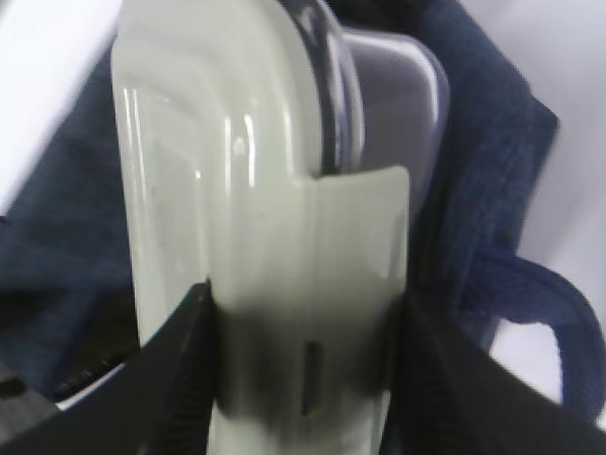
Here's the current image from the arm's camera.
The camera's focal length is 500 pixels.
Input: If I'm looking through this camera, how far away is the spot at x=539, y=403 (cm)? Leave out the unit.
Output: 7.1
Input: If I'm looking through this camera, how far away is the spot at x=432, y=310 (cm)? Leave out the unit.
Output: 10.0
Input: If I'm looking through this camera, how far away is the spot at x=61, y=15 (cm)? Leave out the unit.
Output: 53.9
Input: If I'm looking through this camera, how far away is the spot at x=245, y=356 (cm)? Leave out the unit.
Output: 10.4
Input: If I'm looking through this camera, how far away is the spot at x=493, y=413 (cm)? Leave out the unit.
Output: 6.8
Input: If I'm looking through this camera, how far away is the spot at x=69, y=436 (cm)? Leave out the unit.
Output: 6.4
